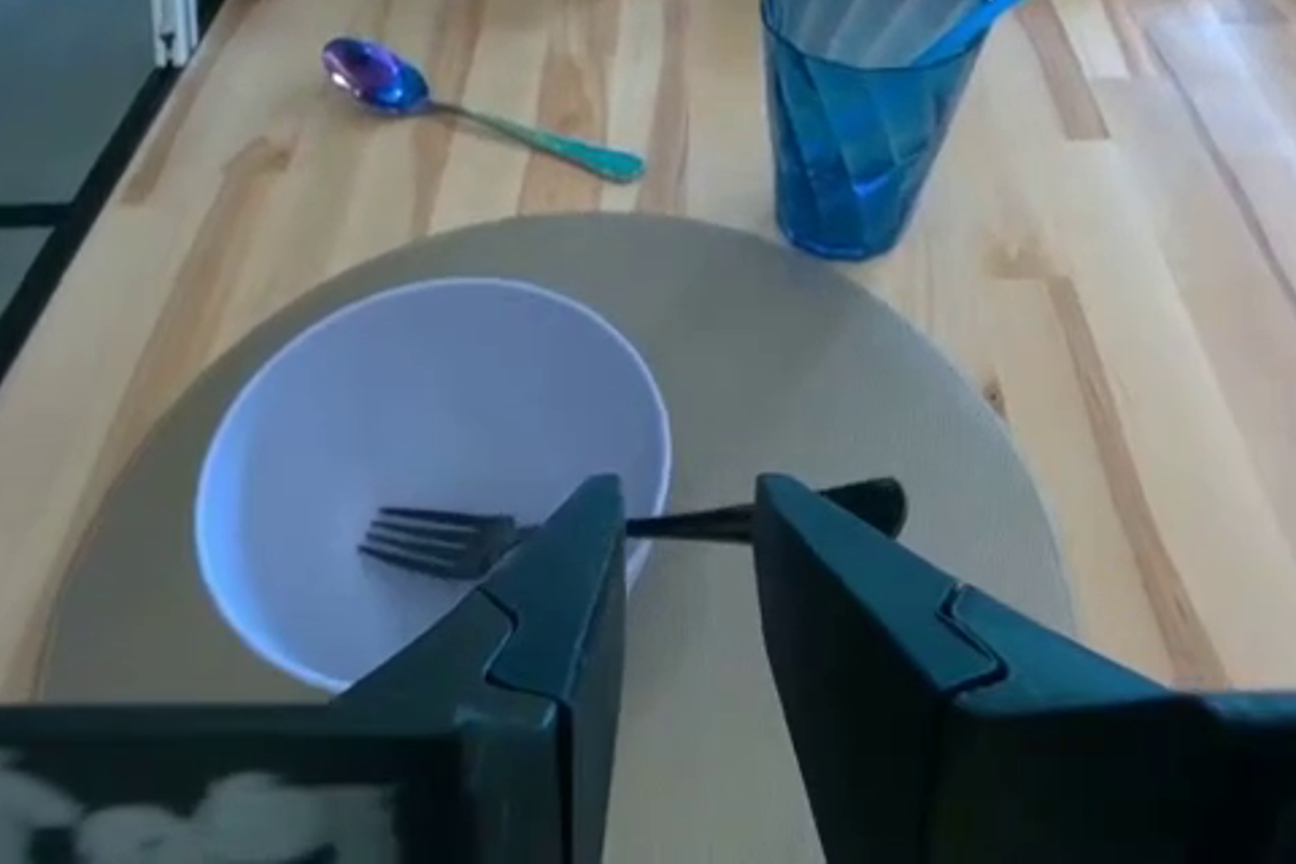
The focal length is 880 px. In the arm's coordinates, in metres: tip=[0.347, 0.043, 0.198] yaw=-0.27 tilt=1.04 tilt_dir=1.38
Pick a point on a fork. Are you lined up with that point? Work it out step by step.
Fork: pixel (473, 541)
Where the gripper would land if lowered vertically: (739, 847)
Offset right in the picture: about -0.086 m
Offset up in the picture: about 0.092 m
Picture right, in the arm's axes = (cos(yaw), sin(yaw)) = (cos(-0.27), sin(-0.27)) = (0.964, -0.267)
Picture up, in the arm's axes = (-sin(yaw), cos(yaw)) = (0.267, 0.964)
Move = offset right * picture right + offset up * picture up = -0.086 * (0.964, -0.267) + 0.092 * (0.267, 0.964) = (-0.058, 0.112) m
Goal = tip + move = (0.347, 0.043) + (-0.058, 0.112) = (0.289, 0.155) m
Distance to move = sqrt((-0.058)^2 + 0.112^2) = 0.126 m
Lined up (within 0.02 m)? 0.126 >= 0.02, so no
